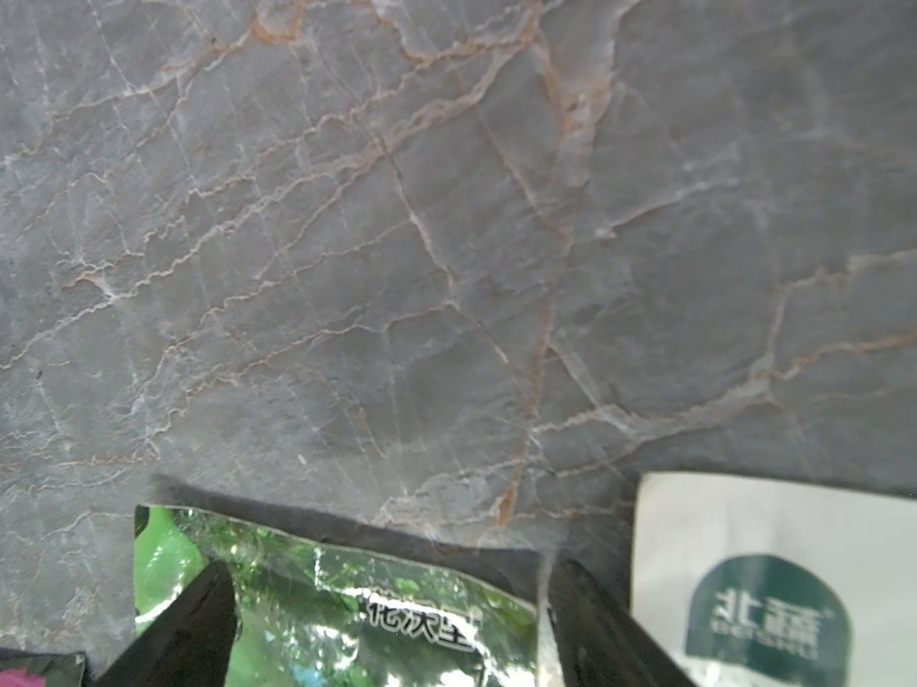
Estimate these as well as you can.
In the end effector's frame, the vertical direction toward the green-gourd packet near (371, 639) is down.
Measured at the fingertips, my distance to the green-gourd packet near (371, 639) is 30 millimeters.
